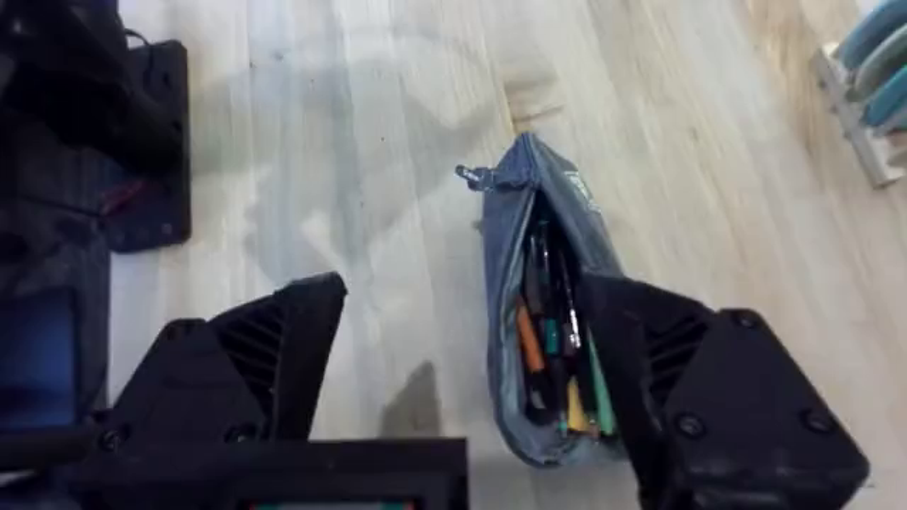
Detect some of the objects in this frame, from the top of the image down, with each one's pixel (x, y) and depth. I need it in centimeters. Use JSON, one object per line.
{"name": "blue plate", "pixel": [849, 41], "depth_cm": 39.1}
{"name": "dish rack", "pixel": [882, 152], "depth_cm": 39.7}
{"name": "gray pencil case", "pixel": [530, 173], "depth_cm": 32.9}
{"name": "orange pen", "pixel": [530, 344], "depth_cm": 36.4}
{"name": "green pen", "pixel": [605, 412], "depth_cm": 34.2}

